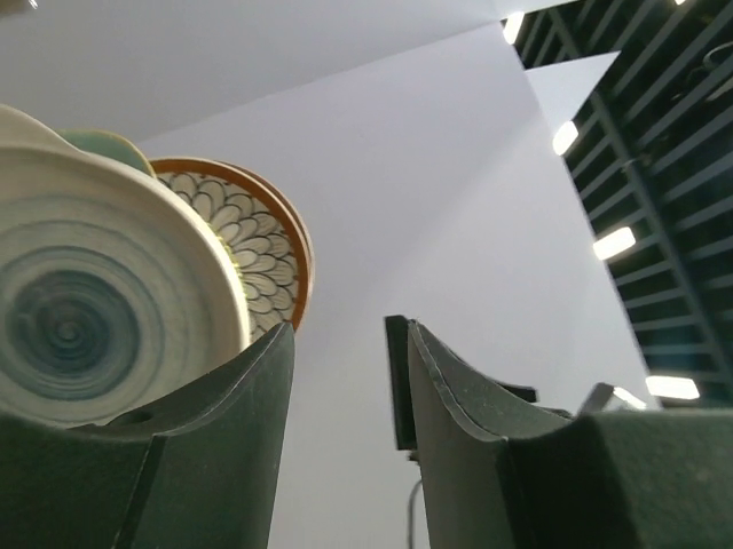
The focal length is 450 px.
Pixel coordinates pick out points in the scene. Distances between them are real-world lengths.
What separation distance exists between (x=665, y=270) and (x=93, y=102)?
105.81 inches

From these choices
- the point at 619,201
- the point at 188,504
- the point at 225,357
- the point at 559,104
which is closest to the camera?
the point at 188,504

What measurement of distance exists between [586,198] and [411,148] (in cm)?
254.9

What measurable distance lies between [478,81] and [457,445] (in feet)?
2.687

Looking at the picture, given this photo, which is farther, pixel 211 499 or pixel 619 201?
pixel 619 201

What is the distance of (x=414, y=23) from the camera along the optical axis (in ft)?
2.423

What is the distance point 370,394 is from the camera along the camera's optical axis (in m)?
0.703

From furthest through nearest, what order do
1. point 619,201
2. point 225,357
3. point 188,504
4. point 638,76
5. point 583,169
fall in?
point 583,169
point 619,201
point 638,76
point 225,357
point 188,504

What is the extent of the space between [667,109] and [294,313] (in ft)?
8.149

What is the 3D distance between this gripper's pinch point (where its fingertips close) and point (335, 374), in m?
0.579

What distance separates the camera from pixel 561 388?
2.279ft

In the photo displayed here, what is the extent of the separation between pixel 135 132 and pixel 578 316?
0.809 metres

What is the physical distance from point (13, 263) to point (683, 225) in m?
2.734

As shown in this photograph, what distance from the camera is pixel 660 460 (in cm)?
3.2

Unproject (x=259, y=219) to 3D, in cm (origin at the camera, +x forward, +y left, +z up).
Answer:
(40.1, 9.8, 5.5)

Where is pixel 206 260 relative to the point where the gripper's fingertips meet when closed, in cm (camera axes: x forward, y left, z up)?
(6.9, 7.3, 2.8)

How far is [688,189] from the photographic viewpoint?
2.173 m

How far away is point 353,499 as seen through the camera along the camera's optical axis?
0.674 meters

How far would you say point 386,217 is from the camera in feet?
2.460

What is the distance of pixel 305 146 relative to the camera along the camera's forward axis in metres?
0.777

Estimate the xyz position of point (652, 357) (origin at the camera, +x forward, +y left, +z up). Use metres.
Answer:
(2.739, -1.744, -0.479)

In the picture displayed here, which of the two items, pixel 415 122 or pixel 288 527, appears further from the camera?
pixel 415 122

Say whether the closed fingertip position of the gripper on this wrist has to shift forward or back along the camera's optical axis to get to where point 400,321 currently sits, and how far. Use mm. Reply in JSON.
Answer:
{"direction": "forward", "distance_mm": 128}

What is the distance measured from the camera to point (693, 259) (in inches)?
89.01

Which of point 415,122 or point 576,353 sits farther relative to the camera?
point 415,122

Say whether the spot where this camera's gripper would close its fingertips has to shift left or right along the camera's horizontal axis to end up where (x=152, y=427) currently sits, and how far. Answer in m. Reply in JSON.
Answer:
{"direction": "left", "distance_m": 0.027}

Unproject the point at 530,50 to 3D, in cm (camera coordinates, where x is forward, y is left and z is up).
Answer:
(297.3, -107.9, 153.4)
